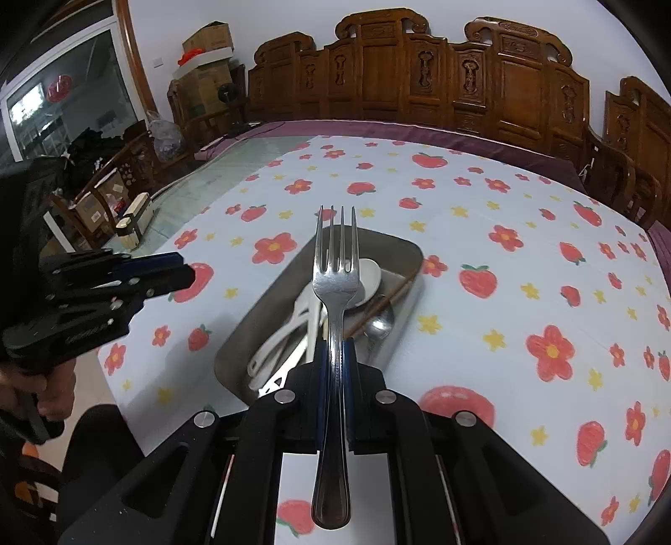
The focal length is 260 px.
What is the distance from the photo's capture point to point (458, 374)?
0.209 meters

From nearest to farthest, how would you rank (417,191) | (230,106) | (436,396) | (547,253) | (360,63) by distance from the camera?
(436,396)
(547,253)
(417,191)
(360,63)
(230,106)

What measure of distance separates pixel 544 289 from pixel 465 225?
15.0 centimetres

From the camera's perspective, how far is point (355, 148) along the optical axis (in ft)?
1.943

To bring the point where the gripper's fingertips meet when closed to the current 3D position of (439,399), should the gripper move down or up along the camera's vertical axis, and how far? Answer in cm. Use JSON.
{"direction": "down", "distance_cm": 6.6}

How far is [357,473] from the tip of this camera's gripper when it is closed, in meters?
0.126

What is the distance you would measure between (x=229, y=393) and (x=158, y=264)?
14.7 centimetres

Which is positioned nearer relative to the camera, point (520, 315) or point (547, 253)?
point (520, 315)

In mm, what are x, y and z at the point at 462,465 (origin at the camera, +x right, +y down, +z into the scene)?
(35, 49, 50)

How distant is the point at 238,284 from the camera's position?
0.330 meters

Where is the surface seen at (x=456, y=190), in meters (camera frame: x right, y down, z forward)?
(0.220, -0.166, 0.406)

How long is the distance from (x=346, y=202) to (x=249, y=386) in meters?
0.320

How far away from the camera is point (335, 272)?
15.2 cm

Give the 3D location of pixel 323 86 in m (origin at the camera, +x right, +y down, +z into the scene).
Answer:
(-0.059, -1.147, 1.191)

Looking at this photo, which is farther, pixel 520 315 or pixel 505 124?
pixel 505 124

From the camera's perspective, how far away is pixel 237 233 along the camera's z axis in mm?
412

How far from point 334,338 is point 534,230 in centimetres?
38.3

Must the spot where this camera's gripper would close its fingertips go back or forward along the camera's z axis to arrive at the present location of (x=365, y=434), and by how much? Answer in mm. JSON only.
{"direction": "back", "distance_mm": 62}

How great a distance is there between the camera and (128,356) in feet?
0.897

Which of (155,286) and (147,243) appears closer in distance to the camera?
(155,286)

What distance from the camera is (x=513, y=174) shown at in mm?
432

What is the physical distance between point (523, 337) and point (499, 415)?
0.294ft

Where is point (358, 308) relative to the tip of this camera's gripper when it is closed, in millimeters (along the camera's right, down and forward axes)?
(24, -10, 134)

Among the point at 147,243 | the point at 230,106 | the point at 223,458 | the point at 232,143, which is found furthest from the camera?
the point at 230,106

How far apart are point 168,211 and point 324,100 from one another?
3.856 ft

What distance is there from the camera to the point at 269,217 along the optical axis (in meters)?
0.429

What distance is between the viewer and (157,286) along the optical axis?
139 mm
